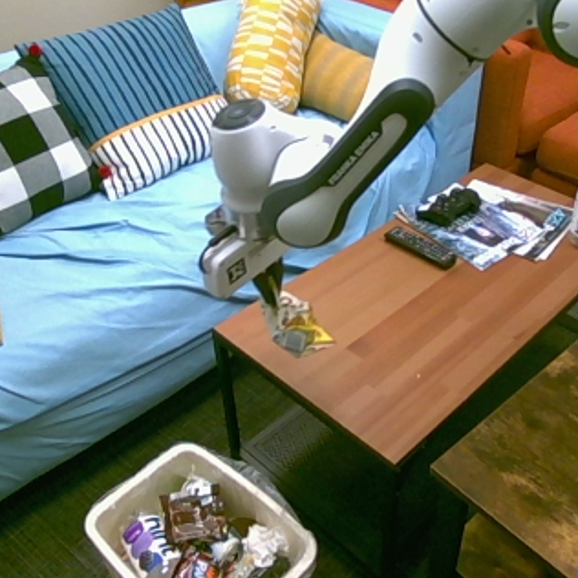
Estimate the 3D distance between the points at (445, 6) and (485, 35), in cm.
5.1
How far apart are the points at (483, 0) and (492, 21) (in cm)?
2.4
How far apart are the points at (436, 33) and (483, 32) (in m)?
0.047
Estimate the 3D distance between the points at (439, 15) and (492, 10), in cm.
5.2
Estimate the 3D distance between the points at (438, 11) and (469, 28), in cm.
3.5
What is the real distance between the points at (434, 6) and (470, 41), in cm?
5.1
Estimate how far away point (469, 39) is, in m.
0.734
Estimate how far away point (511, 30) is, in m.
0.746
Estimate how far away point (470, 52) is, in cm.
74.7
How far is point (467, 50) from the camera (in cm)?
74.3
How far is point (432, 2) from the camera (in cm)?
72.6
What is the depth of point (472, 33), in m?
0.730
